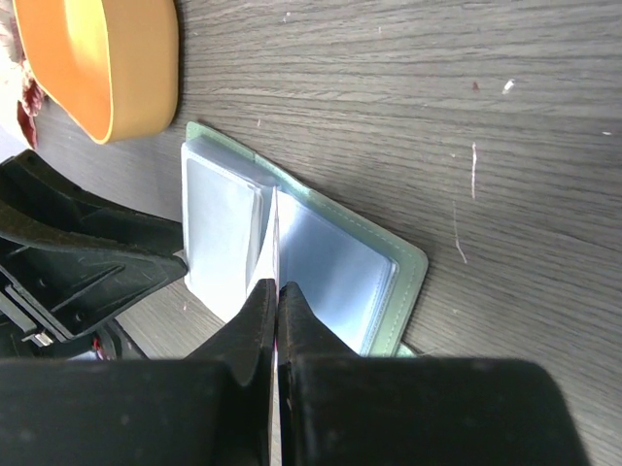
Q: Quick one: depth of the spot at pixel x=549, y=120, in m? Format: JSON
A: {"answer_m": 0.112}
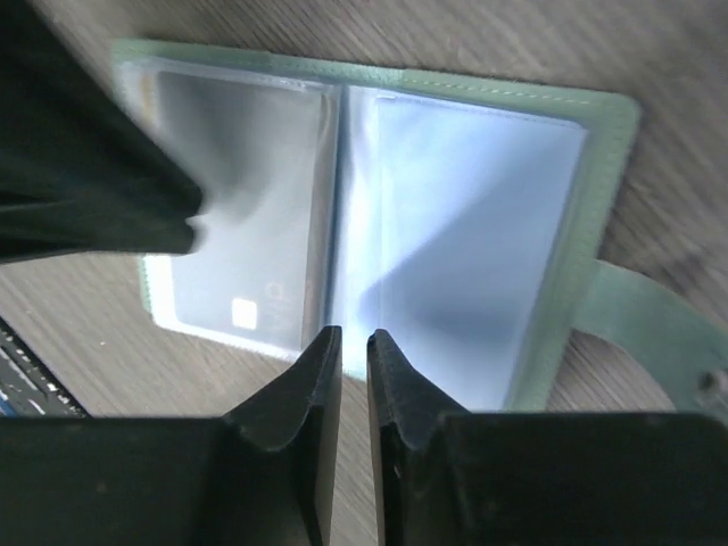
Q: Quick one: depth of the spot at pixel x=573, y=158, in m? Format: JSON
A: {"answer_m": 0.122}
